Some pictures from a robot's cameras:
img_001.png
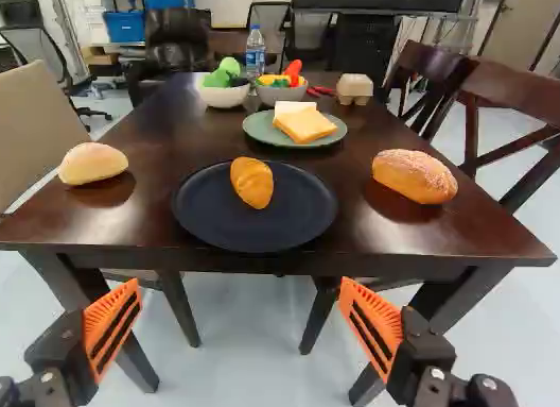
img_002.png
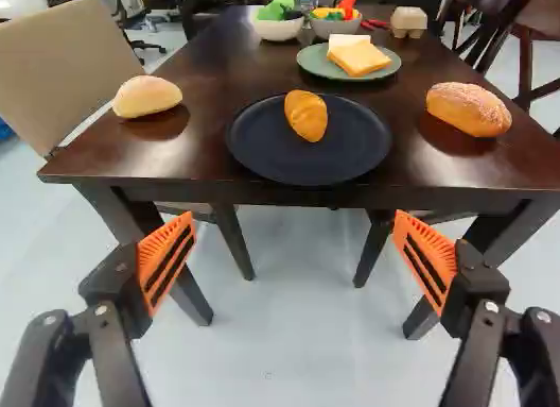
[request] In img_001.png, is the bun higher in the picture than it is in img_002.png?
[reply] No.
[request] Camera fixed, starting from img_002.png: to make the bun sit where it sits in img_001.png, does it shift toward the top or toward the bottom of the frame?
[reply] Toward the bottom.
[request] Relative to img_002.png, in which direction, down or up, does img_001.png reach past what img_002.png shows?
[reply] Up.
